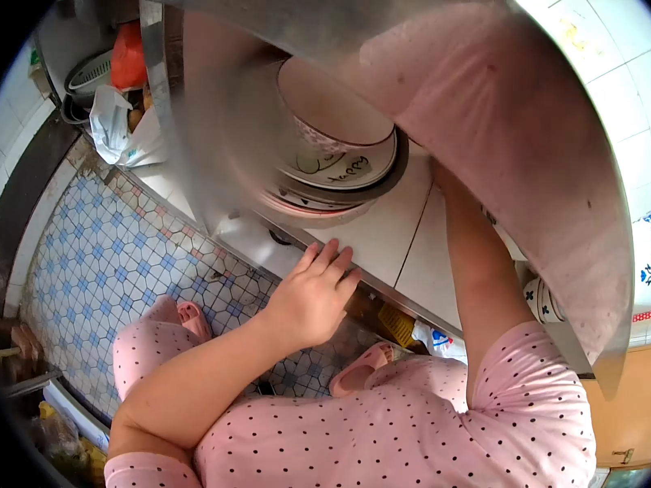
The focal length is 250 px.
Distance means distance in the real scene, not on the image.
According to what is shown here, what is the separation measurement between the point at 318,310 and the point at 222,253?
1.773ft

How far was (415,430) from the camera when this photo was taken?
0.176m

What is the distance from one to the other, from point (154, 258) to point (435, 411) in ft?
2.542

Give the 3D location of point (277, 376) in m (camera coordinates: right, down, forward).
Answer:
(-0.152, 0.400, 0.677)

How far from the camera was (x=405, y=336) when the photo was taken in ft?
1.887

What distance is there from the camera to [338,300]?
0.959 ft

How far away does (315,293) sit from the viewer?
280 millimetres

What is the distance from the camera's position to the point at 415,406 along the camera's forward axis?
8.51 inches

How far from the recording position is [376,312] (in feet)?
1.825

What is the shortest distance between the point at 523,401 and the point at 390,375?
40.2 cm

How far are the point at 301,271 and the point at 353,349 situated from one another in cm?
59.0

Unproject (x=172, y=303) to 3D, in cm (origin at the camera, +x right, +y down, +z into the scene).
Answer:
(-31.3, 11.8, 43.0)

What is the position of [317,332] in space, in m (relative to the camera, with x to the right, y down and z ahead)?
(-0.010, 0.097, 0.266)

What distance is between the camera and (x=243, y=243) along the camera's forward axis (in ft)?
2.053

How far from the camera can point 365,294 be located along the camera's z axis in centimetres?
53.2

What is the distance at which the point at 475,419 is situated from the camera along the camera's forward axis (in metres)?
0.145
